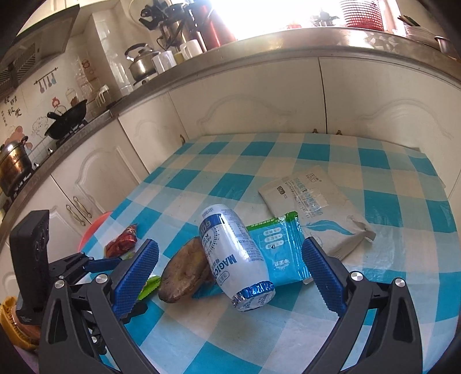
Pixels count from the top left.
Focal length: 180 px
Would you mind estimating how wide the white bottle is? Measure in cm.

4.1 centimeters

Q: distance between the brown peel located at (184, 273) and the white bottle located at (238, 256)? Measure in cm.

6.7 centimeters

